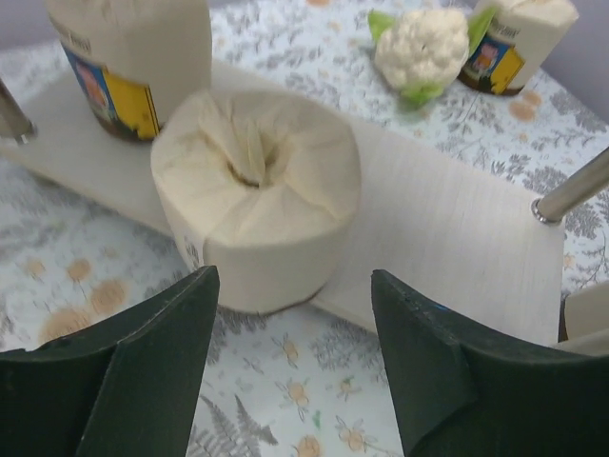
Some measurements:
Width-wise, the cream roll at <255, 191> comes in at 10.8 centimetres.
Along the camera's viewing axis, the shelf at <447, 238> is 32.5 centimetres out.
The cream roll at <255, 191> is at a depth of 19.2 centimetres.
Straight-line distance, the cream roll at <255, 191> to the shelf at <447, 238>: 20.5 centimetres.
